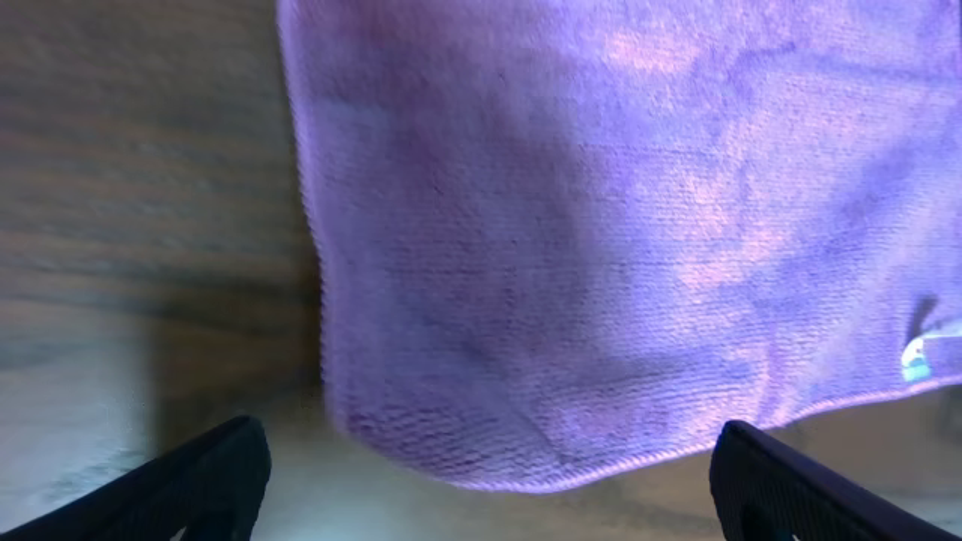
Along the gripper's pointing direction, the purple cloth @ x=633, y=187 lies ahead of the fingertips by 8.5 cm.
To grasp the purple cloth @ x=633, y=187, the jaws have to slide right.
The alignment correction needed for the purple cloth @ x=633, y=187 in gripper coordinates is 4.9 cm right and 2.7 cm up.
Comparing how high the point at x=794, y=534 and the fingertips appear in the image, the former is lower.
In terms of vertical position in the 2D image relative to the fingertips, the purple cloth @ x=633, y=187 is further up.
